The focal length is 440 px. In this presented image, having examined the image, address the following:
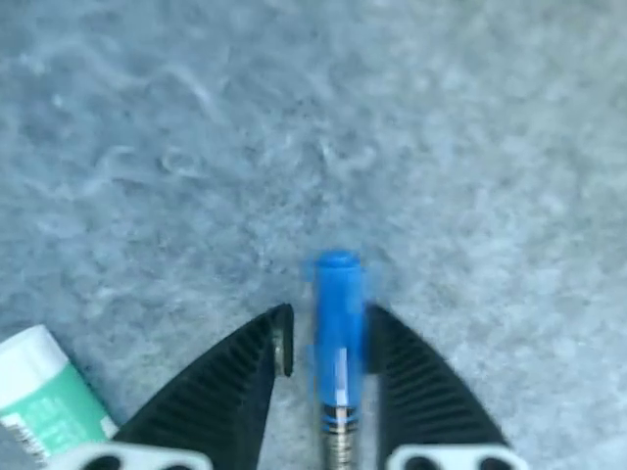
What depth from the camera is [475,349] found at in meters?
0.123

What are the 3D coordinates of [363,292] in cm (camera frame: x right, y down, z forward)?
(1.0, 1.5, 11.8)

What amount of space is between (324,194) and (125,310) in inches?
2.43

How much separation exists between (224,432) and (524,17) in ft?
0.362

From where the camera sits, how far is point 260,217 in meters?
0.113

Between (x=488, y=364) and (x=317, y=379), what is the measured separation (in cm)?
4.9

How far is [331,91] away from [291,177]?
23 millimetres

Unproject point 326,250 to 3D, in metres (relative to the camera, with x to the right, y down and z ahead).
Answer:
(0.001, 0.004, 0.115)

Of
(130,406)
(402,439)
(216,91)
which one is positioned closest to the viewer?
(402,439)

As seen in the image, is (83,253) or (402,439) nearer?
(402,439)

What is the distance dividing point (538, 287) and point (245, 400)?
0.265 ft

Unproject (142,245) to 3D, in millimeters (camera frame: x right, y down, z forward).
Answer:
(-47, 2, 114)

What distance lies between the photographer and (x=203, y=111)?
10.6cm

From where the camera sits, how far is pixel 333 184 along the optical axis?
11.1 cm

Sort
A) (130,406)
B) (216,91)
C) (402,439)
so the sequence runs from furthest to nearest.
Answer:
(130,406) → (216,91) → (402,439)

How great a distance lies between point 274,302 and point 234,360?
2.2 centimetres

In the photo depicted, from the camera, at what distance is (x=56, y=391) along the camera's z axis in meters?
0.110

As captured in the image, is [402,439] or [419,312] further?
[419,312]

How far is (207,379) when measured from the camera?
0.095 m

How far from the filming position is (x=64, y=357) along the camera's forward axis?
0.116 m

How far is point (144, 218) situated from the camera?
11.2cm

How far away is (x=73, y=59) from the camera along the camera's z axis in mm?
102

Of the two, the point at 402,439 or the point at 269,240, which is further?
the point at 269,240
